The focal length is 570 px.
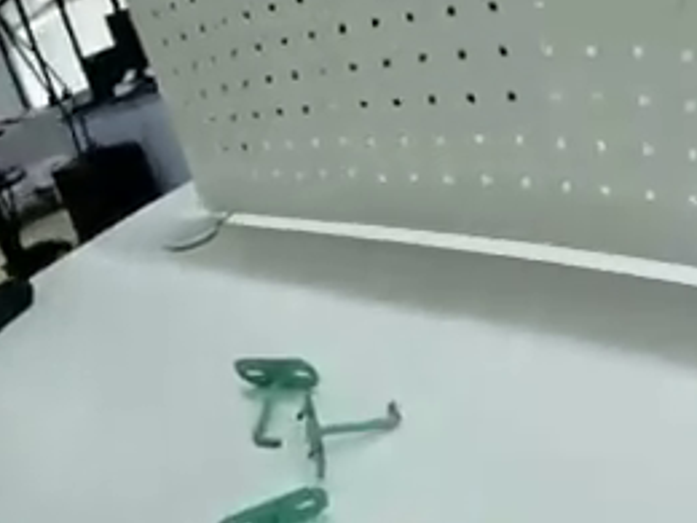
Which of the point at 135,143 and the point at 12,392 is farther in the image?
the point at 135,143

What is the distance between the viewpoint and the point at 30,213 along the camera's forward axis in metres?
4.092

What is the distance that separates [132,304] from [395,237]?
0.209 meters

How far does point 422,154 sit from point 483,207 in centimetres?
5.1

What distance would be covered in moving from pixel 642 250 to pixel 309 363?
20.0 centimetres

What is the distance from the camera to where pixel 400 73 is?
334 millimetres

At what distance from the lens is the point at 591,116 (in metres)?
0.277

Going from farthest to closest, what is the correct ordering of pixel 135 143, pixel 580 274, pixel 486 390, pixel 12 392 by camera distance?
pixel 135 143 → pixel 12 392 → pixel 580 274 → pixel 486 390

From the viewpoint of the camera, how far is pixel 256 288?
0.393 m

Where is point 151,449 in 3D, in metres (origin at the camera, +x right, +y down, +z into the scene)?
(-0.099, 0.096, 0.264)

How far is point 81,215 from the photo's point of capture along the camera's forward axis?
256.6 cm

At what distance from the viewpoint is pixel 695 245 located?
27.1 centimetres

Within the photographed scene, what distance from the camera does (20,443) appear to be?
28.7 centimetres

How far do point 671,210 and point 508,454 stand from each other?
16.4 centimetres

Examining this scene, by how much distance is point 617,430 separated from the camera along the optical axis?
0.690 ft

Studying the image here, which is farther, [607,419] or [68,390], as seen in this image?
[68,390]

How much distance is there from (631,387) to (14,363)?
414 mm

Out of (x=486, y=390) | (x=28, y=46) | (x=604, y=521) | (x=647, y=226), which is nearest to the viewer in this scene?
(x=604, y=521)

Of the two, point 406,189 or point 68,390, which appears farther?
point 406,189

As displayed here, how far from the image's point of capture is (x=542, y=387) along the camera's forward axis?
244 millimetres

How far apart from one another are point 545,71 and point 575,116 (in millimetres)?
28

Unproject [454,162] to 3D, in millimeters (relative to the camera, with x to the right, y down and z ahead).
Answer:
(67, -61, 345)

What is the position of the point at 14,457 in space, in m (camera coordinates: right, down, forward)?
(-0.192, 0.114, 0.275)
